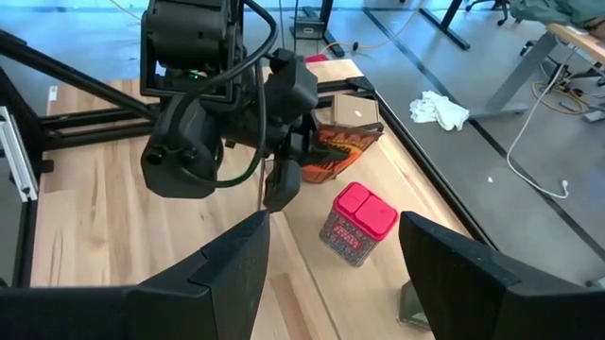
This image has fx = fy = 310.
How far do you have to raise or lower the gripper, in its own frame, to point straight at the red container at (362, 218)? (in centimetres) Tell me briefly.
It's 10.1 cm down.

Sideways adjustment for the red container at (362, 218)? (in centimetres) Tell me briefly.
4.6 cm to the right, more or less.

